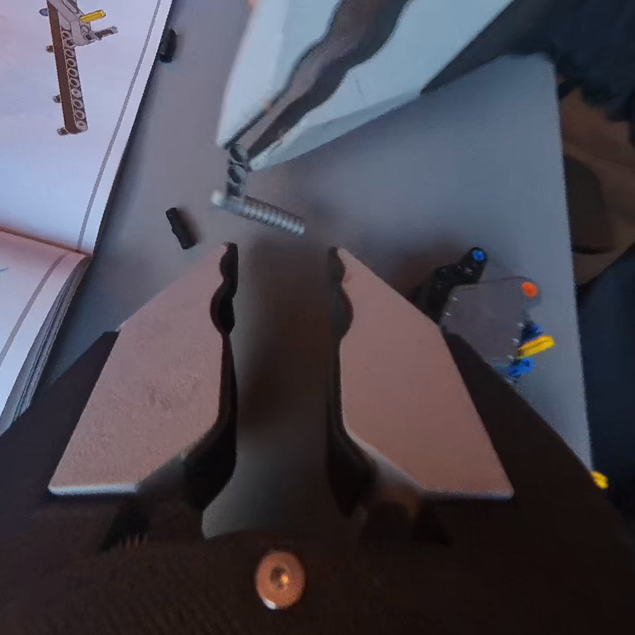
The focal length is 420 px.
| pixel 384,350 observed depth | 9.2 centimetres |
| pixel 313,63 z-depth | 20.7 centimetres |
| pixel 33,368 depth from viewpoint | 11.1 centimetres |
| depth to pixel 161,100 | 16.7 centimetres |
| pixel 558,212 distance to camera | 24.7 centimetres |
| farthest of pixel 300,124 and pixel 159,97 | pixel 159,97 |
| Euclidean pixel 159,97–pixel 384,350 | 15.1 centimetres |
